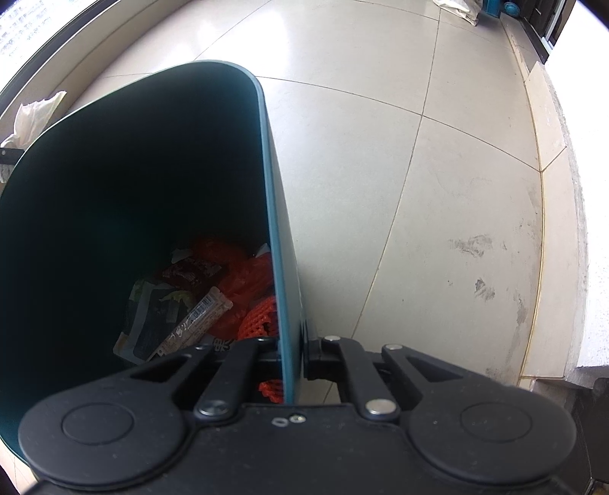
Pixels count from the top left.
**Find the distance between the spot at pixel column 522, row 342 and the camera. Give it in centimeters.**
34.3 centimeters

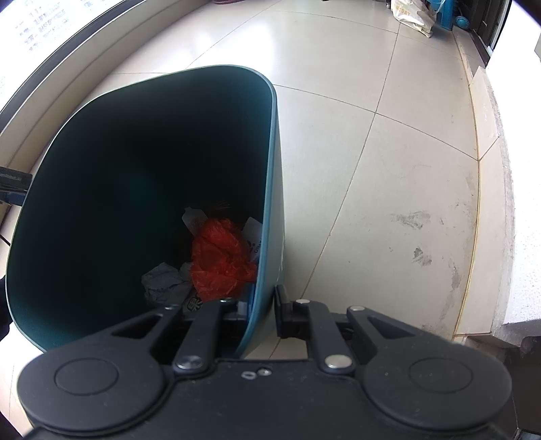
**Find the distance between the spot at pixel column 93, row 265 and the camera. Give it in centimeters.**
22.4 centimeters

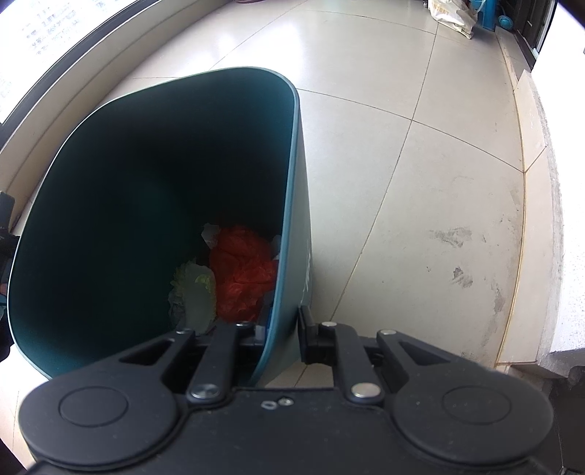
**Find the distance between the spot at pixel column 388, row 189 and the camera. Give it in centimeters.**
45.9 centimeters

